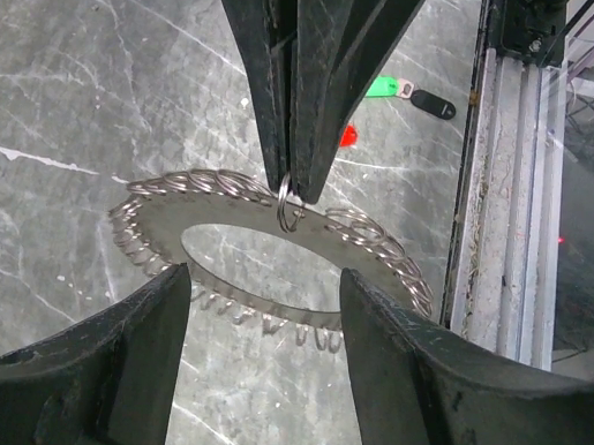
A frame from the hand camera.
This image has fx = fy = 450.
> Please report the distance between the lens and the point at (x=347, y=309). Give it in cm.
14 centimetres.
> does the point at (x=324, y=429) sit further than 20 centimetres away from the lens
Yes.
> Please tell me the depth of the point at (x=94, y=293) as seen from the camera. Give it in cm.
37 centimetres.
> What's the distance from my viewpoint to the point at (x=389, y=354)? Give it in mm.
92 millimetres.
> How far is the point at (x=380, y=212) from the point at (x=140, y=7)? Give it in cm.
34 centimetres.
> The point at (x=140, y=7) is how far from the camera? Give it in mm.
484 millimetres.
